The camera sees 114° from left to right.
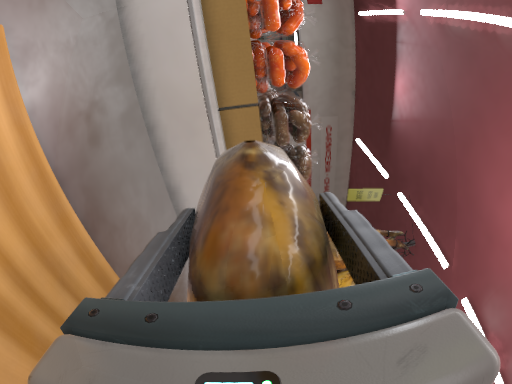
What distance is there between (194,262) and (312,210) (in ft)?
0.232

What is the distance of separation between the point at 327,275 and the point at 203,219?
74 mm

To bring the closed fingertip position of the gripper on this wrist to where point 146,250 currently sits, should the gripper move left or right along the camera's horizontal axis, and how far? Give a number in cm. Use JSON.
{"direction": "left", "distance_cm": 6.6}

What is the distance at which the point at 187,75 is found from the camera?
477 mm

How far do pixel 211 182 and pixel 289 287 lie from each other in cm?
7.5

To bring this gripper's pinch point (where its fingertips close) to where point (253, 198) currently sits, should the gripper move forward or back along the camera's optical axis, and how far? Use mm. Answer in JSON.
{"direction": "back", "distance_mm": 88}

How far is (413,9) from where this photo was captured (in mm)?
2288

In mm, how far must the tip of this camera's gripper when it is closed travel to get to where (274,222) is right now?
91

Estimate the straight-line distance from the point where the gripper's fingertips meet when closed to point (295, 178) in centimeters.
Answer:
6.8

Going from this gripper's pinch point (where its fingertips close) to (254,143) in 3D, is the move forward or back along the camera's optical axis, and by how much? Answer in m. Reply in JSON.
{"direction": "back", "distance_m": 0.048}

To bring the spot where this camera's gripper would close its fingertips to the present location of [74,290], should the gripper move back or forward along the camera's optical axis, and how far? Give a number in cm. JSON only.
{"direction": "forward", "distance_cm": 2.2}

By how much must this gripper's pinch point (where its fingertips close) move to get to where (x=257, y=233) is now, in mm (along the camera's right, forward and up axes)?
(-1, -95, 0)

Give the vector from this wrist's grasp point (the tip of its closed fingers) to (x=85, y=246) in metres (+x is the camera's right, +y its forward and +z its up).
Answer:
(-0.214, 0.059, -0.050)

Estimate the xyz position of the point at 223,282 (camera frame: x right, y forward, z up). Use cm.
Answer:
(-1.3, 10.1, -3.7)

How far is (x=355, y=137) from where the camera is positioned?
219.53 inches

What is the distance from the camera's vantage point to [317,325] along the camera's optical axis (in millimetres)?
60

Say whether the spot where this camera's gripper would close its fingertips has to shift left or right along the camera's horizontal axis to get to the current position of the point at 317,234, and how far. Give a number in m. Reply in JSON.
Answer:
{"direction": "right", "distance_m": 0.031}

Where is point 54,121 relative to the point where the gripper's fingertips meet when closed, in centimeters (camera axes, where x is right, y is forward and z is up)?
(-25.2, 3.4, 10.6)

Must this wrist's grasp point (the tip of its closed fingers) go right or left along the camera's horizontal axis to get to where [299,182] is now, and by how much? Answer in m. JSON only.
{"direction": "right", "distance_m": 0.024}

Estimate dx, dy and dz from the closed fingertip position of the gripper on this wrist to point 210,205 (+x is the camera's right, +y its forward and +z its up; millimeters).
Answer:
(-25, -78, 11)
